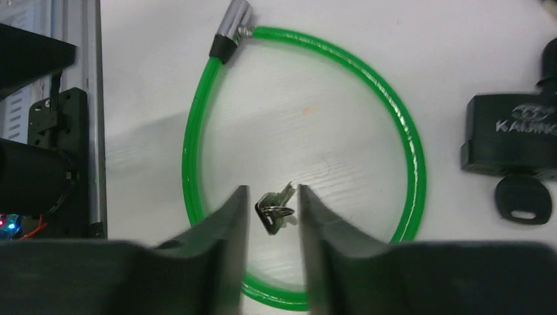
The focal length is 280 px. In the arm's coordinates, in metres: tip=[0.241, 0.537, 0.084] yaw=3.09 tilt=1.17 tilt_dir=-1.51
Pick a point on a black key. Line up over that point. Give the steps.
Black key: at (522, 201)
Where the gripper would land: (297, 204)
Gap right in the picture ≈ 0.135 m
Gap up in the picture ≈ -0.004 m
Picture right, in the arm's axes = (cos(yaw), sin(yaw)) = (cos(3.09), sin(3.09)) = (-0.999, 0.052)
Picture up, in the arm's axes = (-sin(yaw), cos(yaw)) = (-0.052, -0.999)
Move = gap right × picture right + gap up × picture up = 0.135 × (-0.999, 0.052) + (-0.004) × (-0.052, -0.999) = (-0.135, 0.011) m
New position = tip + move = (0.241, 0.537) + (-0.135, 0.011) = (0.106, 0.548) m
Distance to move = √((-0.135)² + 0.011²) = 0.135 m
Lined up to begin with (within 0.02 m)? 0.135 ≥ 0.02, so no
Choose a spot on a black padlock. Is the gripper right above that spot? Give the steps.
Black padlock: at (508, 138)
Where the gripper would land: (297, 204)
Gap right in the picture ≈ 0.131 m
Gap up in the picture ≈ 0.032 m
Picture right, in the arm's axes = (cos(yaw), sin(yaw)) = (cos(3.09), sin(3.09)) = (-0.999, 0.052)
Picture up, in the arm's axes = (-sin(yaw), cos(yaw)) = (-0.052, -0.999)
Move = gap right × picture right + gap up × picture up = 0.131 × (-0.999, 0.052) + 0.032 × (-0.052, -0.999) = (-0.133, -0.025) m
New position = tip + move = (0.241, 0.537) + (-0.133, -0.025) = (0.108, 0.512) m
Distance to move = √((-0.133)² + (-0.025)²) = 0.135 m
Lined up (within 0.02 m)? 0.135 ≥ 0.02, so no
